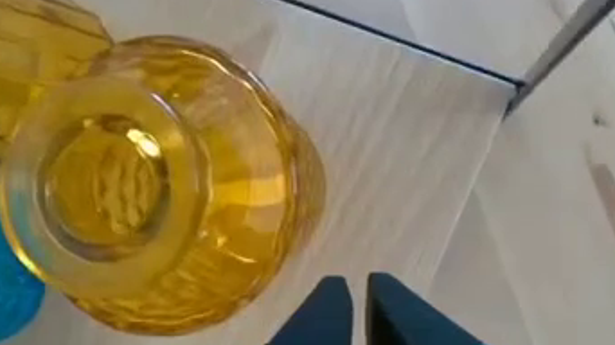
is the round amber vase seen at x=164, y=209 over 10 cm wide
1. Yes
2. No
2. No
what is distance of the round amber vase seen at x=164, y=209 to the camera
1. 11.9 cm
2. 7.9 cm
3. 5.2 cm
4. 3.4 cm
1. 11.9 cm
